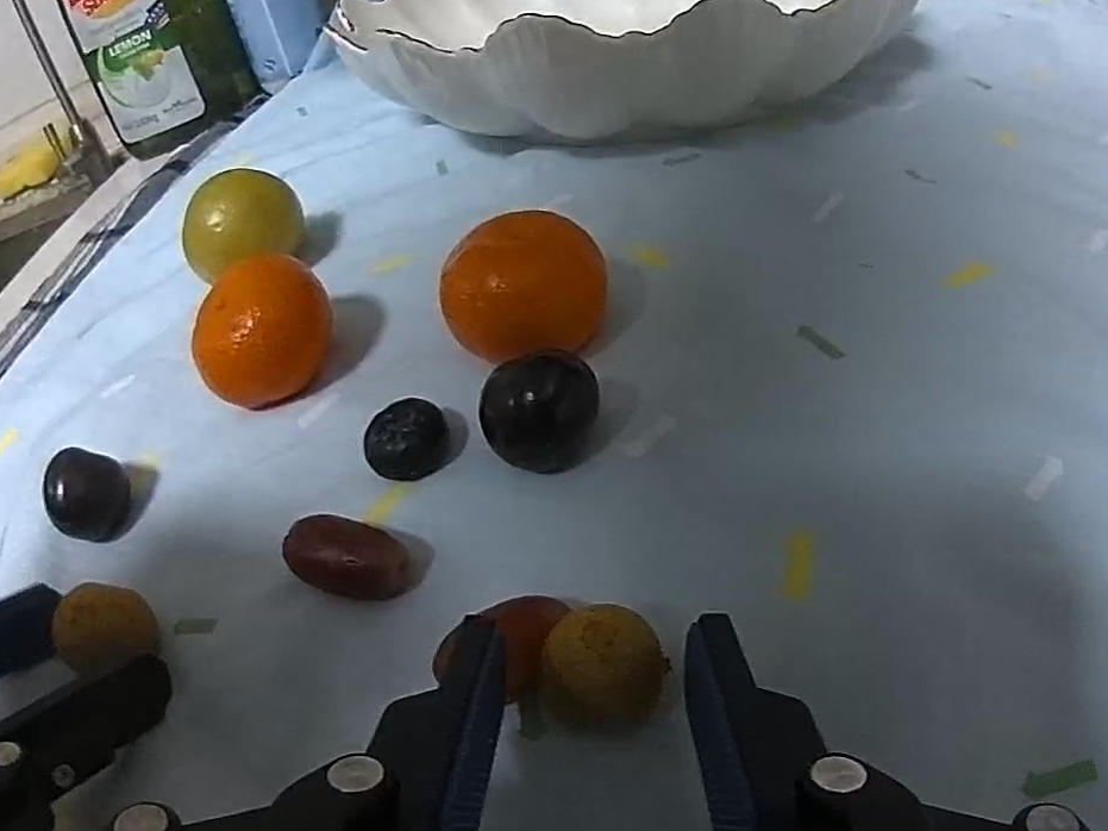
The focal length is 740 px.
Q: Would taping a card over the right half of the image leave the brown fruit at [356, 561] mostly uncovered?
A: yes
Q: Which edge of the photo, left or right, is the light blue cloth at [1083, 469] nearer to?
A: right
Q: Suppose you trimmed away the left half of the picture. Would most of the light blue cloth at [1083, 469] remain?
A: yes
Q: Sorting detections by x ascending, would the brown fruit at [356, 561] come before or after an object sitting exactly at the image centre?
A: before
